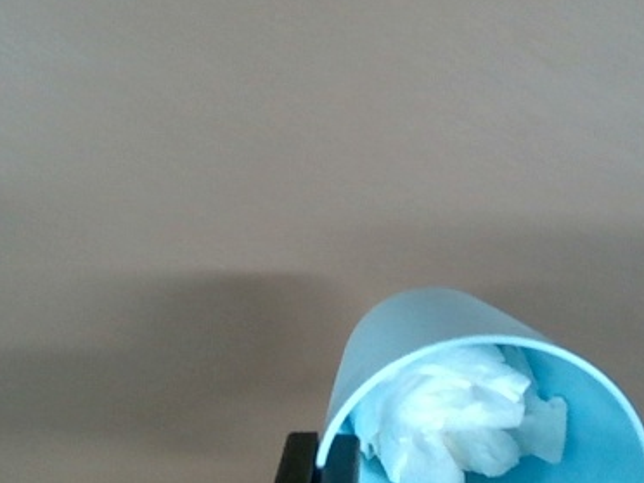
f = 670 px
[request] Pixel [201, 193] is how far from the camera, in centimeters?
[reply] It's roughly 29.1 cm from the lens.
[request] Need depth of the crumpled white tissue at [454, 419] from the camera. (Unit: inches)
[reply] Approximately 7.4 in.
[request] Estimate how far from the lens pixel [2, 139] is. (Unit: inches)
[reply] Somewhere near 11.1 in.
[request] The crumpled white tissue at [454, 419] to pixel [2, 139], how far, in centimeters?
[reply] Approximately 21.3 cm.
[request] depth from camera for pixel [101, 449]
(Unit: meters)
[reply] It's 0.302 m away.
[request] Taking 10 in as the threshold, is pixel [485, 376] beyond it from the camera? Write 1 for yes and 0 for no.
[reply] 0
